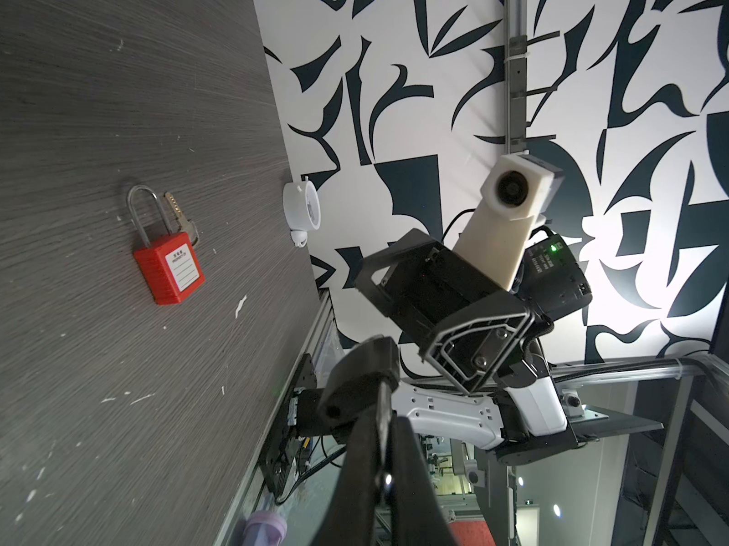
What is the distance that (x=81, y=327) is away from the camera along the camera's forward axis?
0.202 m

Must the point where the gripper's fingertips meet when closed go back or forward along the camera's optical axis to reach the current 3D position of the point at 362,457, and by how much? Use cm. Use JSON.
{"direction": "back", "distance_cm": 2.2}

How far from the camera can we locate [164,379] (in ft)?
0.853

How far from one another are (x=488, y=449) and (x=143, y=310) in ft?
1.603

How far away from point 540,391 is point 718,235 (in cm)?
63.1

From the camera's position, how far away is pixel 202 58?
1.136ft

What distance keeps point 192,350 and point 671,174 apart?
874 mm

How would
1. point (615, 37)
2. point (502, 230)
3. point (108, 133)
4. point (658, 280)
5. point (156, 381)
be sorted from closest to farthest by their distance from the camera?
1. point (502, 230)
2. point (108, 133)
3. point (156, 381)
4. point (615, 37)
5. point (658, 280)

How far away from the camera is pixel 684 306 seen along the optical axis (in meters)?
0.679

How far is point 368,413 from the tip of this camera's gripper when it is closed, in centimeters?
0.7

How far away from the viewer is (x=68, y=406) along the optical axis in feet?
0.628

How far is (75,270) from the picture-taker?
7.91 inches

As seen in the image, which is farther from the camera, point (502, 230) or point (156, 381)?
point (156, 381)

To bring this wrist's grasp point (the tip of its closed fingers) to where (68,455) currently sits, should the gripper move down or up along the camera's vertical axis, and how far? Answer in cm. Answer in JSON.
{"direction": "down", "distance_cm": 5.1}

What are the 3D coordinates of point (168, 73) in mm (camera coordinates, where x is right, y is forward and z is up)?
(-185, 293, 177)

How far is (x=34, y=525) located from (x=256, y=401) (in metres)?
0.227

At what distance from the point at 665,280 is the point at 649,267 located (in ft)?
0.179

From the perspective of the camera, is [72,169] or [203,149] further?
[203,149]

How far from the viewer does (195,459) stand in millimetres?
286

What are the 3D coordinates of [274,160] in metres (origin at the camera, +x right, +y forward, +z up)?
(-0.151, 0.519, 0.180)

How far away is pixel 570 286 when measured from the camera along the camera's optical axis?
24.3cm

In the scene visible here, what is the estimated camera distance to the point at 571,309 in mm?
254

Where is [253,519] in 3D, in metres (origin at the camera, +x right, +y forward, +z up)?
(-0.116, 0.339, -0.244)

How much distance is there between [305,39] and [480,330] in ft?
2.027

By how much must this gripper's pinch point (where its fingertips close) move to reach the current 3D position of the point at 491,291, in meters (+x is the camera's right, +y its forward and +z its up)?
(0.081, 0.103, 0.036)

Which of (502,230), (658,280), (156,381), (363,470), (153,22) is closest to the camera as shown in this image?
(363,470)

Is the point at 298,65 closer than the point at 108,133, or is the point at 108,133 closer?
the point at 108,133
